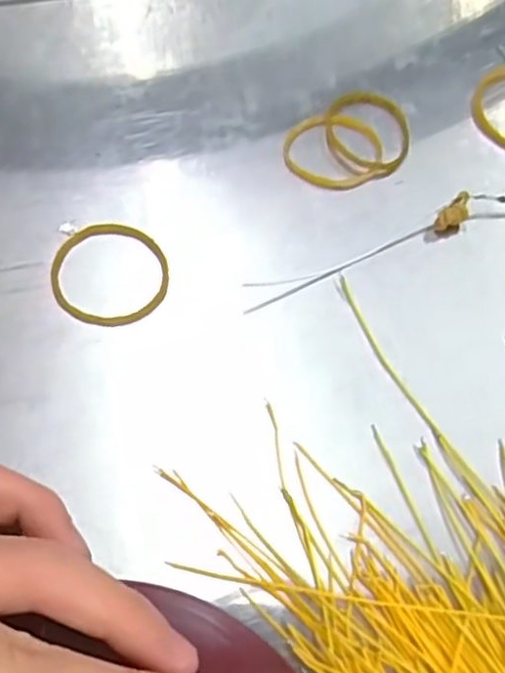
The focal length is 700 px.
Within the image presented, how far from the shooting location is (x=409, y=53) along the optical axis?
280 mm

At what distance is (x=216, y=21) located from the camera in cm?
27.2

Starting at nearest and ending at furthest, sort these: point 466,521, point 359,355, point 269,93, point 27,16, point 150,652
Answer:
point 150,652
point 466,521
point 359,355
point 27,16
point 269,93

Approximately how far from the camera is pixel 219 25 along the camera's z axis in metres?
0.272

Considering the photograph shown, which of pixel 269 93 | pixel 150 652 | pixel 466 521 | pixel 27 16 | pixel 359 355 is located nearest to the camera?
pixel 150 652

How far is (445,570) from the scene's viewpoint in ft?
0.606

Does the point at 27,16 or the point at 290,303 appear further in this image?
the point at 27,16

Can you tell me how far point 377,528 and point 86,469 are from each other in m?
0.083

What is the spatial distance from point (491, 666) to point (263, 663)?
5.9 cm

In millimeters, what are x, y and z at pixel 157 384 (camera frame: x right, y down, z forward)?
(-28, 14, 205)

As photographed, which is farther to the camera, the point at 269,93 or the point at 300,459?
the point at 269,93

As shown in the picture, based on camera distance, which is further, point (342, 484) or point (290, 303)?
point (290, 303)

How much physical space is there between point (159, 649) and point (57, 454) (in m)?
0.066

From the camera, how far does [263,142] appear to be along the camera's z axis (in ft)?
0.937

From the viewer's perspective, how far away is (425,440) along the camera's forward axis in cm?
20.1

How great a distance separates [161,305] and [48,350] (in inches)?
1.45

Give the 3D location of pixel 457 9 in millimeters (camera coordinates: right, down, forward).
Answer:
(75, -119, 280)

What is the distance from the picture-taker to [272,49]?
278 mm

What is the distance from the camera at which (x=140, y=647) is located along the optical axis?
0.149 meters

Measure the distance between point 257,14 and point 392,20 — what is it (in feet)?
0.161

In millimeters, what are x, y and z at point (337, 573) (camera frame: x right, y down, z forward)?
(23, 65, 183)

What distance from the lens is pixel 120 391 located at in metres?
0.202

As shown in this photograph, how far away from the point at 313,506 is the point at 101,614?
6.9 cm
